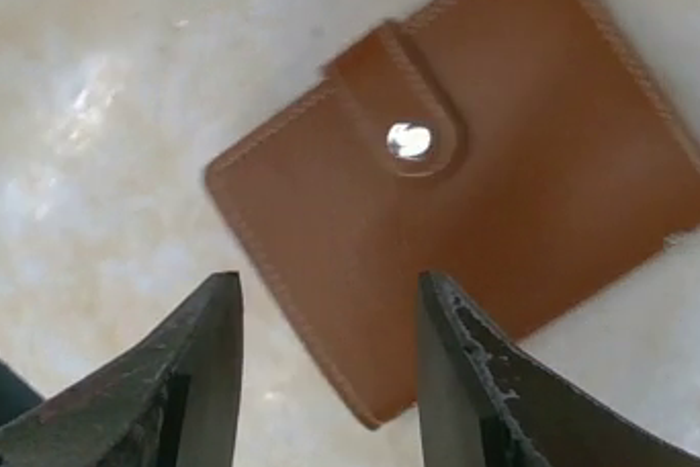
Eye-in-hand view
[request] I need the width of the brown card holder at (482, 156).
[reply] It's about 10.3 cm across.
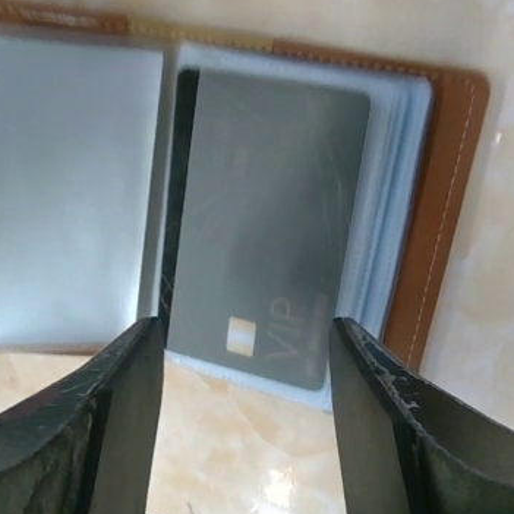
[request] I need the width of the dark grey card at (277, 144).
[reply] It's about 4.9 cm across.
